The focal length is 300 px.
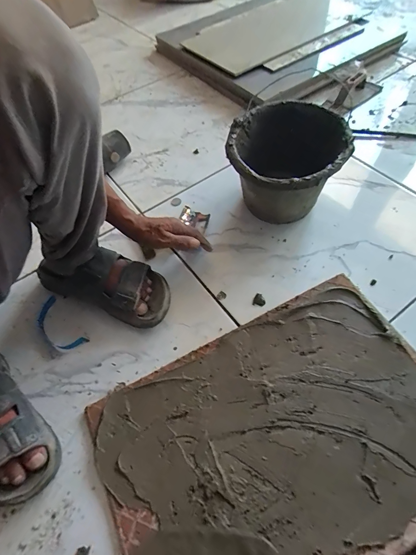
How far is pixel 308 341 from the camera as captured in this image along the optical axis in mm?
494

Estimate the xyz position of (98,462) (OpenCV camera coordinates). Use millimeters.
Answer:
(-154, 260, 425)

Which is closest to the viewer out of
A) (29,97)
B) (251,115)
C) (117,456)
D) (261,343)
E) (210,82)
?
(29,97)

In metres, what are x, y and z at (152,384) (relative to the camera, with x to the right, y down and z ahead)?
(-0.086, 0.166, 0.471)

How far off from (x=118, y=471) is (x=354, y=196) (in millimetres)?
704

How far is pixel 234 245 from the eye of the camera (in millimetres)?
635

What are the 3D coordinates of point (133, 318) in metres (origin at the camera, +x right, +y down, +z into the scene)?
(-0.129, 0.070, 0.520)

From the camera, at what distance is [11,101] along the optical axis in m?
0.203

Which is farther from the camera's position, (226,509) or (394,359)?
(394,359)

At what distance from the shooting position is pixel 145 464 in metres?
0.422

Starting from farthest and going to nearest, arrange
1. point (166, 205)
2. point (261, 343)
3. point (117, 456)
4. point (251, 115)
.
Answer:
point (166, 205) > point (251, 115) > point (261, 343) > point (117, 456)

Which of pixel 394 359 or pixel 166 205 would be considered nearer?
pixel 394 359

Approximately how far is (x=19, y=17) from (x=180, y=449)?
1.569 feet

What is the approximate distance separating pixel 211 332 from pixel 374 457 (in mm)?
288

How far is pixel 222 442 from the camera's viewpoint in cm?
42.6

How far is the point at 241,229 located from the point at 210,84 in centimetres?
60.5

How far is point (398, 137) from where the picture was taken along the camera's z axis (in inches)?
29.64

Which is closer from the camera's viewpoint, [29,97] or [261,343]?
[29,97]

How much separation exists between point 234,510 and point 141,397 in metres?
0.193

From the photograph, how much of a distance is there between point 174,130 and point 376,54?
0.687 m

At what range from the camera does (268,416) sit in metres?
0.441

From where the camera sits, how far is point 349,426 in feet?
1.395

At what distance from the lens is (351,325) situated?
50.3cm
